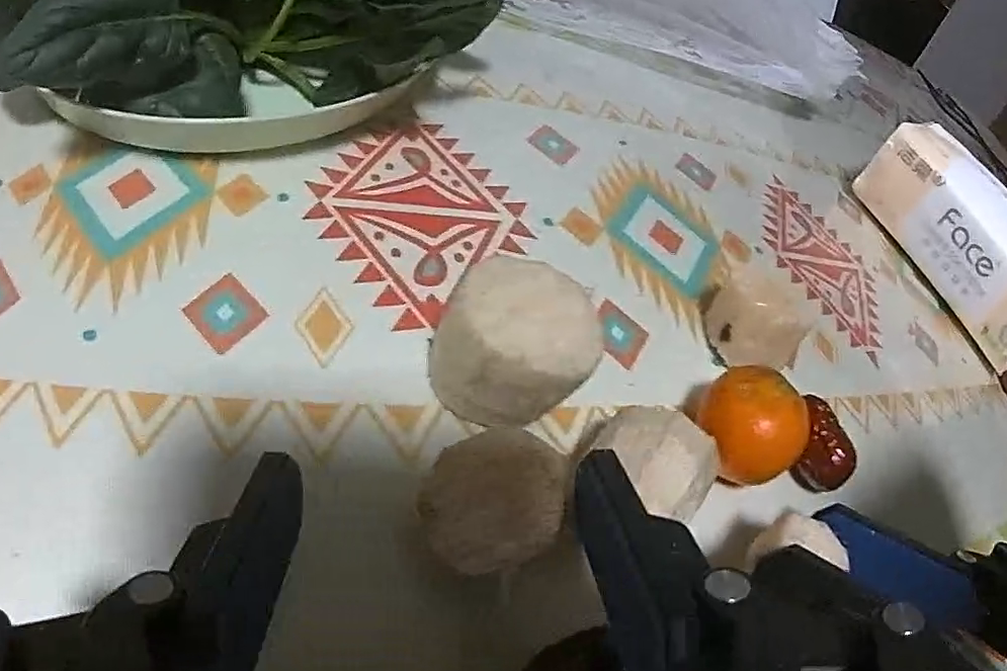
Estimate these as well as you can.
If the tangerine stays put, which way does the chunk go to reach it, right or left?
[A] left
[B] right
[B]

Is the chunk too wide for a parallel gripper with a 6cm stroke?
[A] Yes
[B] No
[B]

